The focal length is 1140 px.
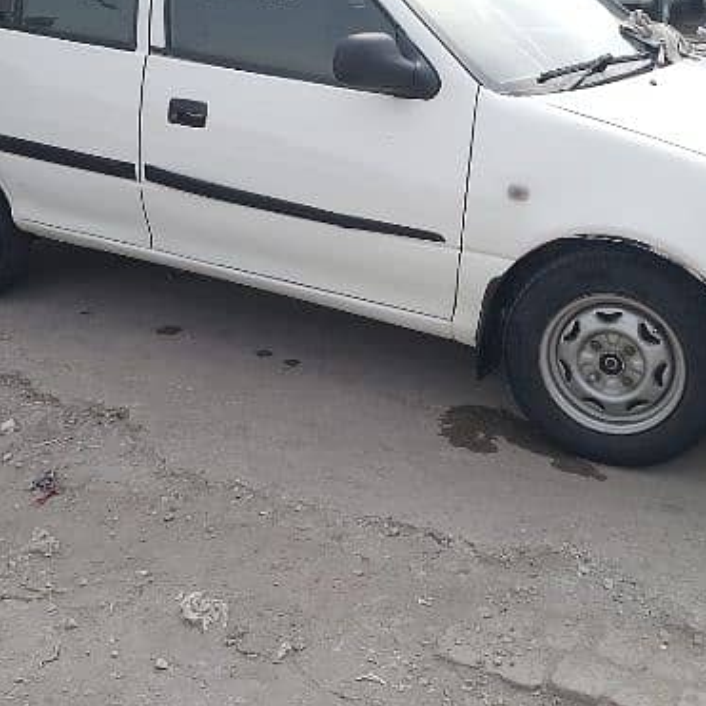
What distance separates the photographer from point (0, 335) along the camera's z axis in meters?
4.69

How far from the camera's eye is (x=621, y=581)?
3.09 meters

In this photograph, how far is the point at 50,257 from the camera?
18.1ft

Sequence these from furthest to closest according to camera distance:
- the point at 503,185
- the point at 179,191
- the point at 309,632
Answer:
the point at 179,191, the point at 503,185, the point at 309,632

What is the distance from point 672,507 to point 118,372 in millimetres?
2103

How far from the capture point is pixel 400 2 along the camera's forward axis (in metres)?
3.59

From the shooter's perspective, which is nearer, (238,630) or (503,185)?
(238,630)

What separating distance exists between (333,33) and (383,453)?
4.54 feet

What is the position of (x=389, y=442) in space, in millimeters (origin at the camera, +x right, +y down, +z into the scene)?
(121, 295, 3824)

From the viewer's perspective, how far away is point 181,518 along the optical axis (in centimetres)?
341

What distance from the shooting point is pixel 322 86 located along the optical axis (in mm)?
3694

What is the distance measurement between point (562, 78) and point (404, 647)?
189 centimetres

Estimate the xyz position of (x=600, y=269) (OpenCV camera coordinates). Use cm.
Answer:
(74, -25, 338)

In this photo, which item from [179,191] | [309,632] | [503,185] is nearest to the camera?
[309,632]

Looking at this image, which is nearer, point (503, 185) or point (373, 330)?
point (503, 185)

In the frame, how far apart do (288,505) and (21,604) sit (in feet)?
2.66

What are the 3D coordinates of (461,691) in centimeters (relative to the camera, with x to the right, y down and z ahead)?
(25, 78, 271)

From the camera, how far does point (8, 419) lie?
4018 mm

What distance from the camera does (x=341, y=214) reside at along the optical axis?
376cm

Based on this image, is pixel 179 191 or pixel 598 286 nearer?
pixel 598 286

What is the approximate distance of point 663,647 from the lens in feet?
9.26

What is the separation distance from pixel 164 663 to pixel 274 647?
27 centimetres

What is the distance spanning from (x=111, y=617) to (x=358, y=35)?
1.86 metres
